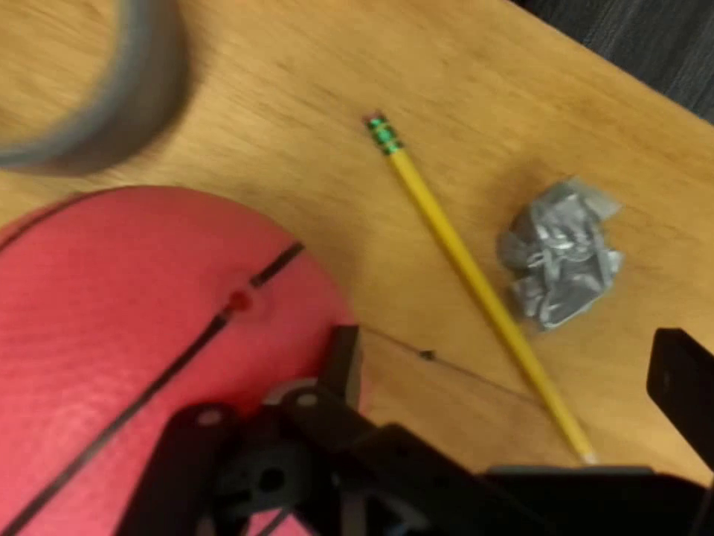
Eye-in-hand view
Is point [649, 94] more than 10 cm from where the picture was taken? Yes.
Is point [630, 256] at less than 10 cm from the camera? No.
How far is it from point [544, 202] over to point [188, 418]? Measured point to point, point [544, 202] and point [188, 418] are 15.4 cm apart.
Camera-wise, point [539, 55] or point [188, 418], which is closer? Of point [539, 55] and point [188, 418], the one in front from the camera's view is point [188, 418].
